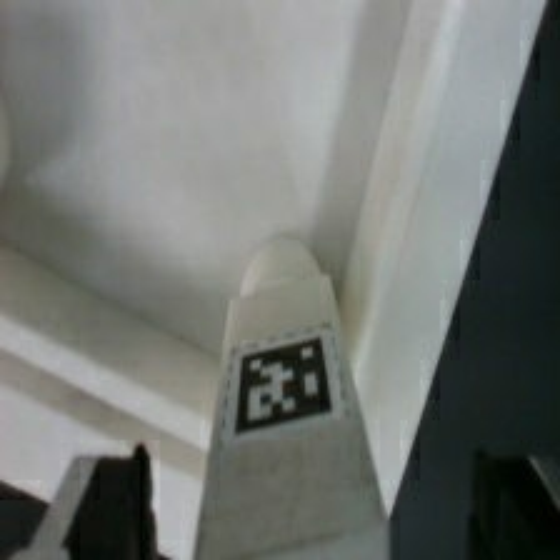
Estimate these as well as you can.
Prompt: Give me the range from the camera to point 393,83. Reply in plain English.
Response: The distance between the lens and point 393,83 is 13.4 cm.

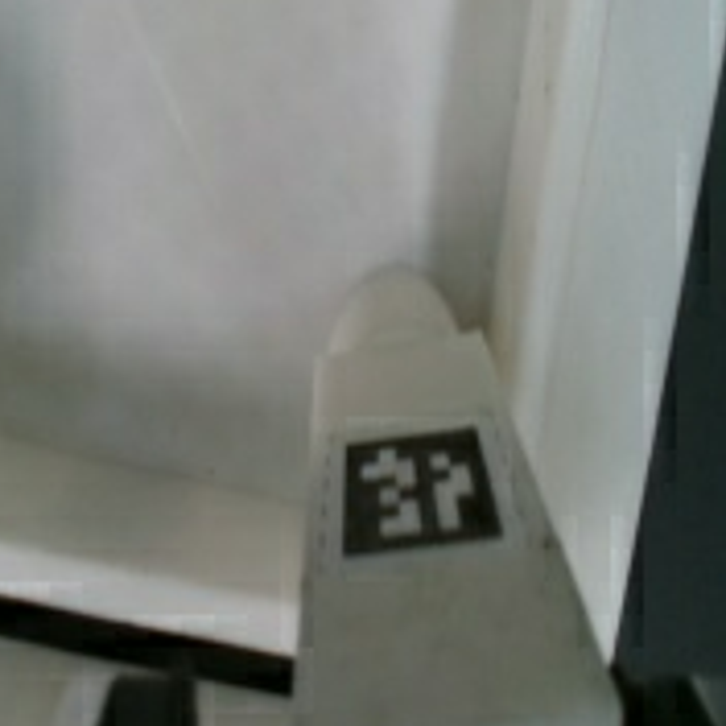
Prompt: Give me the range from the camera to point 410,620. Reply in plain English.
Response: The distance between the lens and point 410,620 is 7.2 cm.

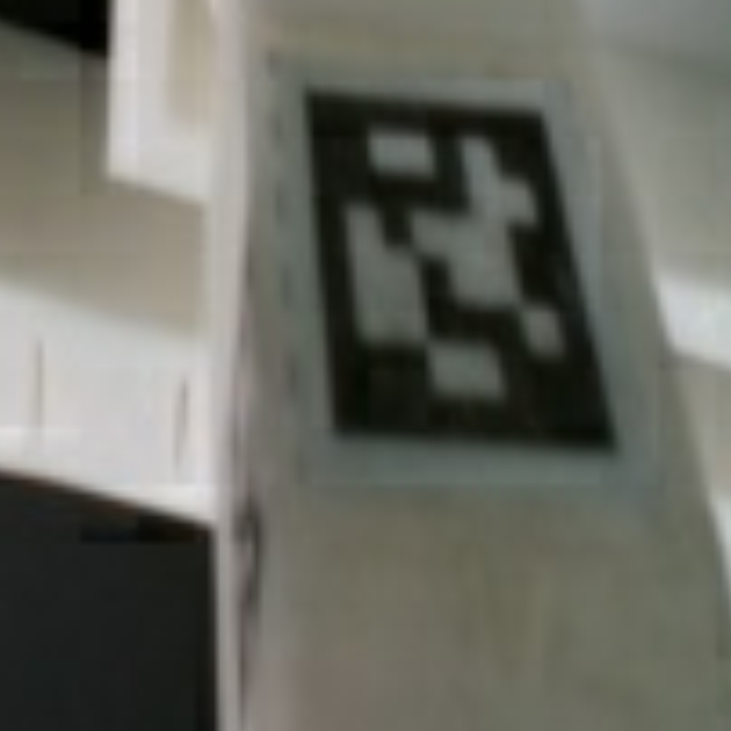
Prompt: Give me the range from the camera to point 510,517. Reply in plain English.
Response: The distance between the lens and point 510,517 is 7.8 cm.

